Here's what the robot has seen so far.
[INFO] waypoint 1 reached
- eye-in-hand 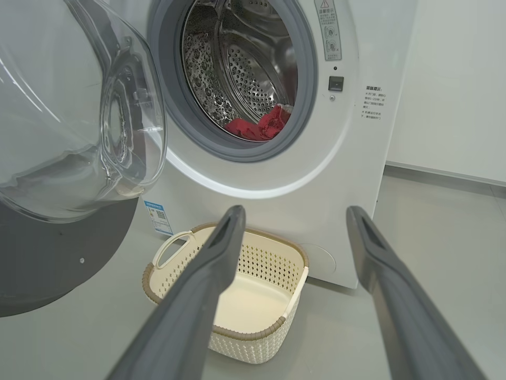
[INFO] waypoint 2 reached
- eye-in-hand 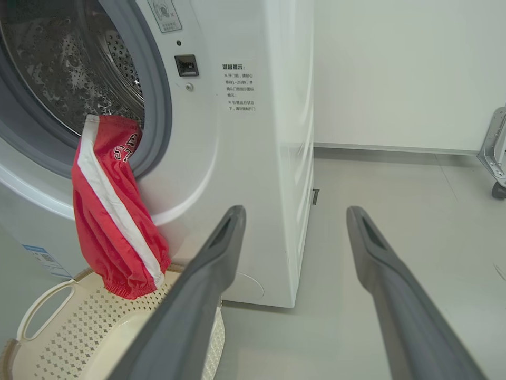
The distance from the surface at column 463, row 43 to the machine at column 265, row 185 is 77.1 centimetres.
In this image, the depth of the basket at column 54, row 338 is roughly 43.2 centimetres.
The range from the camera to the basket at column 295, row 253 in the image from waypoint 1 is 53.4 centimetres.
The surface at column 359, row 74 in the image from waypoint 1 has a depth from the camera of 35.6 centimetres.
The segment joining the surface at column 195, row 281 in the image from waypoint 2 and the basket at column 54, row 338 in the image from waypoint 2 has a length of 52.0 centimetres.
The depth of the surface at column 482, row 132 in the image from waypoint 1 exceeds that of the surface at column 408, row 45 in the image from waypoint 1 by 47.7 centimetres.
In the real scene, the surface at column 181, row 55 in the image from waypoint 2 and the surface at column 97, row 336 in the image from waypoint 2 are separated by 52.6 centimetres, point to point.
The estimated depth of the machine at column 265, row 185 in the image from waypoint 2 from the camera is 33.2 centimetres.
